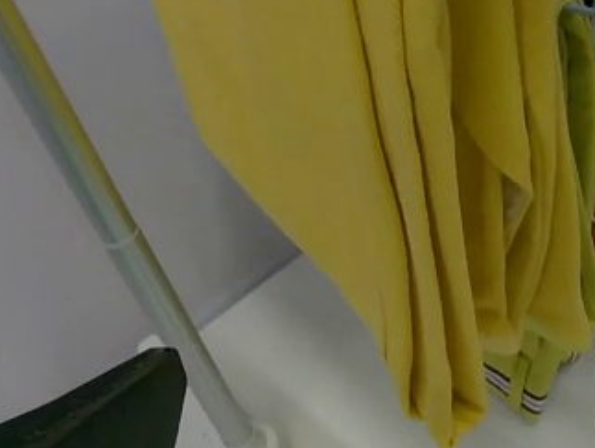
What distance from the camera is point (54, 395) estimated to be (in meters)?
0.693

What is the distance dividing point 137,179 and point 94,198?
0.850 feet

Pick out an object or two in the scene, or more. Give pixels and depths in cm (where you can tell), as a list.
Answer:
- olive-yellow trousers [577, 106]
- bright yellow trousers [336, 70]
- rack [59, 126]: 38.5 cm

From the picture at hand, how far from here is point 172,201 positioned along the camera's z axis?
0.691 m

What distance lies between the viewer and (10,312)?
0.640m

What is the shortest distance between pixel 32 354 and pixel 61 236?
0.373ft

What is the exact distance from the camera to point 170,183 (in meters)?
0.684

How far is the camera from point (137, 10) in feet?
2.012

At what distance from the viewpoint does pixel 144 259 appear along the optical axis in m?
0.443

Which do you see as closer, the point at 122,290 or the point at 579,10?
the point at 579,10

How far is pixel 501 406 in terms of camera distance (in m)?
0.550

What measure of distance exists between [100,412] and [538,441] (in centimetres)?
47.6

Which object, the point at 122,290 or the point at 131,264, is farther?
the point at 122,290

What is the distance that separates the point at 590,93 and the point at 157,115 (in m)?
0.404

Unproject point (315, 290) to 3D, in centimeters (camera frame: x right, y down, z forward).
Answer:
(2.0, 6.7, 72.2)

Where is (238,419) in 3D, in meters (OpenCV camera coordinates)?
(-0.044, 0.147, 0.542)

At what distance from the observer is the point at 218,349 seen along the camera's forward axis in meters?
0.703

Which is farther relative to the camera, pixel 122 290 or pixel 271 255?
pixel 271 255
